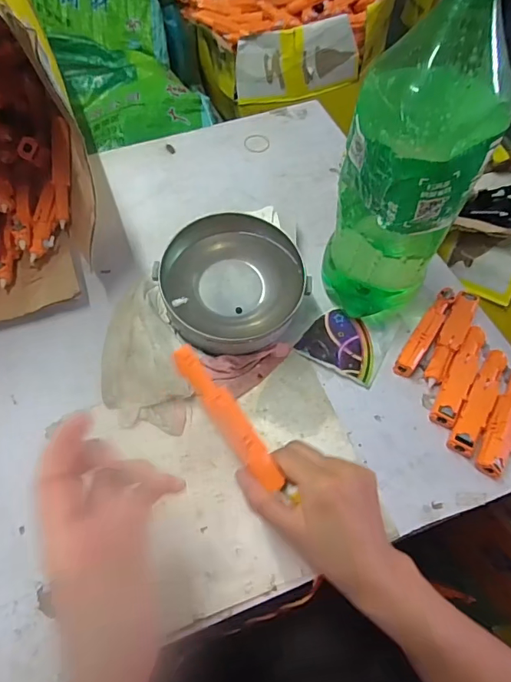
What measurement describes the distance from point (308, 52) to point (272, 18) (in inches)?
4.57

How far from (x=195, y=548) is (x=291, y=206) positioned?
42.4 cm

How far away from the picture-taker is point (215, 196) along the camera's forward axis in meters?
0.607

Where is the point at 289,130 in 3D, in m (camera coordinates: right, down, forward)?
(0.048, -0.302, 0.665)

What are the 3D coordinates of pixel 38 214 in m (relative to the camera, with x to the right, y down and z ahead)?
(-0.239, -0.139, 0.495)

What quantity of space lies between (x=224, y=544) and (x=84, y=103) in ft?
2.227

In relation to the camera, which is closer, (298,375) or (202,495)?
(202,495)

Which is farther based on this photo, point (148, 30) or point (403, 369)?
point (148, 30)

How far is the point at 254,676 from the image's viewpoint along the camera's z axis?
0.385 meters

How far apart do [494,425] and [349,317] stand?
17.4 cm

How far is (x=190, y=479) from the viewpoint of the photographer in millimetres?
425

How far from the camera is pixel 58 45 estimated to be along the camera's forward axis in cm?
79.4

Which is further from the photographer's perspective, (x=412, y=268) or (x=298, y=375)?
(x=298, y=375)

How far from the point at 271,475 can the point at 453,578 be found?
2.940 ft

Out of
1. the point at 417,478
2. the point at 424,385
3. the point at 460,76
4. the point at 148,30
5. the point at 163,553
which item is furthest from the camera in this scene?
the point at 148,30

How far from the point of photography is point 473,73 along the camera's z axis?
28.6 cm

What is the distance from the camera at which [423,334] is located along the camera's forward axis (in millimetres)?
480

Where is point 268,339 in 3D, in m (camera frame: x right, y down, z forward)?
(0.013, -0.001, 0.474)

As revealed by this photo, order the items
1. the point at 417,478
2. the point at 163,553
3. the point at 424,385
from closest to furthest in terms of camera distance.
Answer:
the point at 163,553
the point at 417,478
the point at 424,385

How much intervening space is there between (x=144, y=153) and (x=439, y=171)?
0.442 meters

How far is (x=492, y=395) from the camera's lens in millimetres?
453

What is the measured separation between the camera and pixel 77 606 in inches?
8.85

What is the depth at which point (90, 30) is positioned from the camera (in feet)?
2.844
